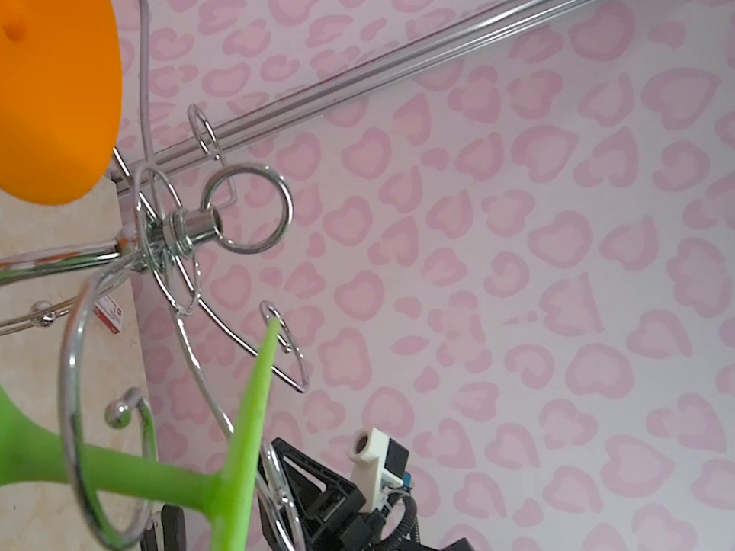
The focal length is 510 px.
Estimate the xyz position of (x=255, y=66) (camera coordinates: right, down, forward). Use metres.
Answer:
(-0.162, -0.272, 0.739)

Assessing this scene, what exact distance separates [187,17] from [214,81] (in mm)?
124

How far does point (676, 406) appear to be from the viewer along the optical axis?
0.770m

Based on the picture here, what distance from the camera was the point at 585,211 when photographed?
81.3 cm

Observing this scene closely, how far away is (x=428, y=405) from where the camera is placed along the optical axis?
0.784 metres

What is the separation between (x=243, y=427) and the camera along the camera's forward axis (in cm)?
9.8

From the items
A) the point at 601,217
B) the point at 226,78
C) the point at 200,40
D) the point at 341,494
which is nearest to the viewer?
the point at 341,494

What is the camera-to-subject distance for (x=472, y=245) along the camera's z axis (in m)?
0.816

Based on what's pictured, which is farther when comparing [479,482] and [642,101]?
[642,101]

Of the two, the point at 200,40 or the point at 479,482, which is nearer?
the point at 200,40

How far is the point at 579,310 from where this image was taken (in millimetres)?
795

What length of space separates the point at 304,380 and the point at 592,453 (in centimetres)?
38.1

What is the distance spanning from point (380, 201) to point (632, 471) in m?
0.464

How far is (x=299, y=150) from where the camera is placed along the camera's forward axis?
0.856 metres

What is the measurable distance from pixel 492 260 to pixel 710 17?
0.358m

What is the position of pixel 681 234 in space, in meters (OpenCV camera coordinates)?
(0.365, -0.039, 0.803)

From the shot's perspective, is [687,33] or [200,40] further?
[687,33]

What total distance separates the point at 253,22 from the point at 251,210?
0.270 metres

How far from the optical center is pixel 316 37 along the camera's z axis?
0.741 m

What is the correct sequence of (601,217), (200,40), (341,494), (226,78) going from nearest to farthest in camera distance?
(341,494)
(200,40)
(226,78)
(601,217)

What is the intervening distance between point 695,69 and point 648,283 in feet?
0.827

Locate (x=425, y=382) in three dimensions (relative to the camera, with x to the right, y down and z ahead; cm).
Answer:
(7.4, 14.8, 78.9)

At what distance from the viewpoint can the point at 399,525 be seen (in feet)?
1.475
